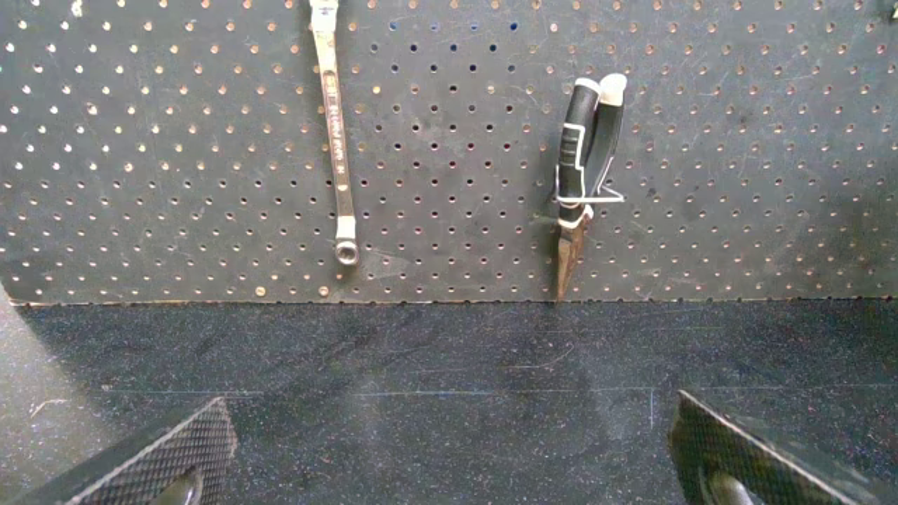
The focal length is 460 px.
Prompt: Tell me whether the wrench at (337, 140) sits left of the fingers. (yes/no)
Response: yes

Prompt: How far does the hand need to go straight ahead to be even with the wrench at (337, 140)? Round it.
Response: about 0.24 m

